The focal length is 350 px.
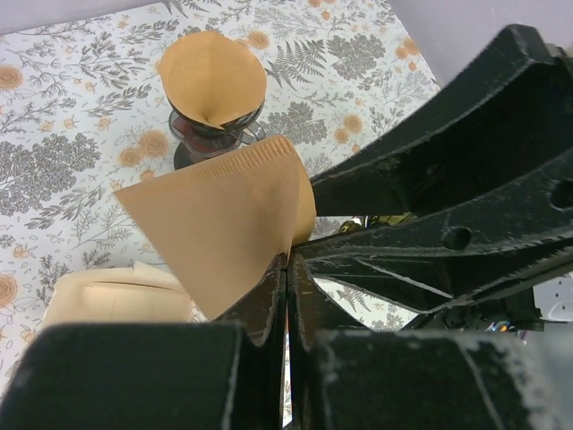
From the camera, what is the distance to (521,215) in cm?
10.3

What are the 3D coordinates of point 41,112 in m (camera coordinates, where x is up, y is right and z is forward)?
(0.150, -0.363, 0.504)

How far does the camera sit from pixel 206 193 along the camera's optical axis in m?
0.147

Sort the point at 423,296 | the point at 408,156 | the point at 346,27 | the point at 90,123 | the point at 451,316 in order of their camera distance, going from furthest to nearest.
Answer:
the point at 346,27, the point at 451,316, the point at 90,123, the point at 423,296, the point at 408,156

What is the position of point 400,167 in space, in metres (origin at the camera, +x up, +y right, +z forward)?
(0.021, 0.046, 0.149)

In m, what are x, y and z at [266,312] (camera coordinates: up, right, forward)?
(-0.023, -0.006, 0.085)

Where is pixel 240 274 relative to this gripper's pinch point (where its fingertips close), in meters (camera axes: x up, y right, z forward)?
(-0.009, -0.023, 0.021)

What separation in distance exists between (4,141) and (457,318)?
2.521 feet

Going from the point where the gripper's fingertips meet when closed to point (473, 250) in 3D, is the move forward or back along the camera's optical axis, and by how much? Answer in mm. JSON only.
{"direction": "back", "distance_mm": 36}

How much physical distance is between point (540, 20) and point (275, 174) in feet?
2.498

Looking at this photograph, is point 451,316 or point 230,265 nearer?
point 230,265

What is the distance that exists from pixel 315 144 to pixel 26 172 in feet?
1.465

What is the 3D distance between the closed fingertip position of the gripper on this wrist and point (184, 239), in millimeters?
52

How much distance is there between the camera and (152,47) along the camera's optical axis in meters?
0.585

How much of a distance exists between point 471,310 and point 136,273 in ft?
1.875

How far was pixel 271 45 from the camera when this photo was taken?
666 millimetres

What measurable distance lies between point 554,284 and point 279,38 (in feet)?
2.051

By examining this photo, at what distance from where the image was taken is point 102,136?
52.3 centimetres

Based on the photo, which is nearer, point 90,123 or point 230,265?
point 230,265

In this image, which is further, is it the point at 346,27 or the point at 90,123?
the point at 346,27

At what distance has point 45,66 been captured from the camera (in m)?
0.521

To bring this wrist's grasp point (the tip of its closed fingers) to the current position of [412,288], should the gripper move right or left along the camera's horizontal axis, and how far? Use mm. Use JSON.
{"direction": "right", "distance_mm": 60}

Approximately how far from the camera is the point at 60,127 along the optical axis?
507 mm

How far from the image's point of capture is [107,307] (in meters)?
0.470

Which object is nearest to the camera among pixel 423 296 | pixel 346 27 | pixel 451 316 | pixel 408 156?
pixel 408 156

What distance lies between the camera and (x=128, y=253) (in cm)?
49.5

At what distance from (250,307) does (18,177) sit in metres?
0.535
